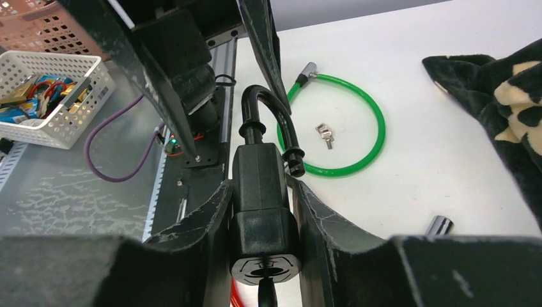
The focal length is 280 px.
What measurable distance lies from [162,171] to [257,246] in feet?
1.456

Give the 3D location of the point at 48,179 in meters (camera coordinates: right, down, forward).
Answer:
(-0.434, 0.049, 0.538)

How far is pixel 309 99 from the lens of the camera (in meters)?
0.535

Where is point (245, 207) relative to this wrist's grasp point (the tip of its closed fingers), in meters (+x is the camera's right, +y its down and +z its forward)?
(-0.007, 0.003, -0.046)

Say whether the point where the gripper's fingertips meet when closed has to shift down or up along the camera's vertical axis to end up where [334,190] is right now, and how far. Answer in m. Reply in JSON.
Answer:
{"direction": "down", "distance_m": 0.038}

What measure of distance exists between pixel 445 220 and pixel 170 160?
1.437 ft

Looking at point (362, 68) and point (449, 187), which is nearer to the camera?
point (449, 187)

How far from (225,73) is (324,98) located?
23.7cm

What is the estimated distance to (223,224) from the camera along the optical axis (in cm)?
9.7

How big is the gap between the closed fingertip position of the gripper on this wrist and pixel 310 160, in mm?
316

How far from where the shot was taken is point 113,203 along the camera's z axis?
478 mm

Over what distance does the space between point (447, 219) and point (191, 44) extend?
0.356m

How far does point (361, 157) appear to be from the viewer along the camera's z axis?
0.443 meters

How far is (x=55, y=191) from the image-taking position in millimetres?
517

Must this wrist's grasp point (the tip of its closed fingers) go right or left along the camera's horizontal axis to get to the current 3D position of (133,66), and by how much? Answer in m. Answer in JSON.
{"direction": "left", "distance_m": 0.079}

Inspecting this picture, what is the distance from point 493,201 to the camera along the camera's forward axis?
0.369 metres

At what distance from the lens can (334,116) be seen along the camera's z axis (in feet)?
1.642

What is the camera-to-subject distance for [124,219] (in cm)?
45.4

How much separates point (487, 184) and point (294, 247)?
411 mm

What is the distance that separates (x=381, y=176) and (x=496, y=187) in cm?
14.9

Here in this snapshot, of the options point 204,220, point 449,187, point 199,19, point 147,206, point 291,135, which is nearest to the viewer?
point 204,220

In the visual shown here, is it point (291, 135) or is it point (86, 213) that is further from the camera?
point (86, 213)

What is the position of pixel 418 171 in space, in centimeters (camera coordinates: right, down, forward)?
(22.4, 2.5, 41.2)

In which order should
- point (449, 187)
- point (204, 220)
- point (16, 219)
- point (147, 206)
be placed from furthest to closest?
point (16, 219)
point (147, 206)
point (449, 187)
point (204, 220)

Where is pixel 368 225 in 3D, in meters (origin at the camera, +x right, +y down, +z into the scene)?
(0.137, 0.098, 0.382)

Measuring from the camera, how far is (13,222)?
494mm

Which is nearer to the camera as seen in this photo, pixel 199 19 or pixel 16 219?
pixel 199 19
